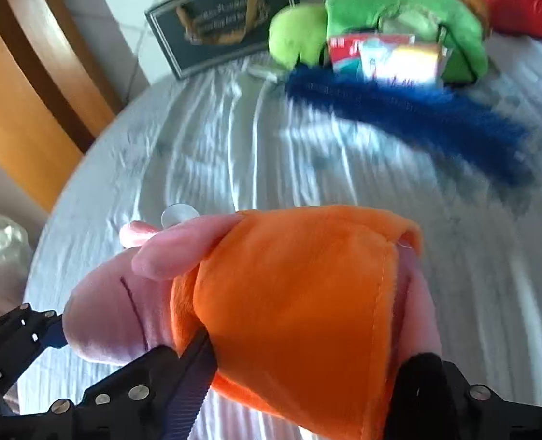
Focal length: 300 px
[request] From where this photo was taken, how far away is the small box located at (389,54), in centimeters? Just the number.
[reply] 25.6
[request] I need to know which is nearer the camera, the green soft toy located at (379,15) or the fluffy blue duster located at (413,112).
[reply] fluffy blue duster
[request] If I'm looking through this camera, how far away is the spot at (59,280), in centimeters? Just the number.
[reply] 31.1
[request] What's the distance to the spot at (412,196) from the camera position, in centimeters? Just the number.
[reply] 22.1
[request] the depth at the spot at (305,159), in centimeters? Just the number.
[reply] 28.3
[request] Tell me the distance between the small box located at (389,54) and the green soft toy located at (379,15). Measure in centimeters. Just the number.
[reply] 10.7
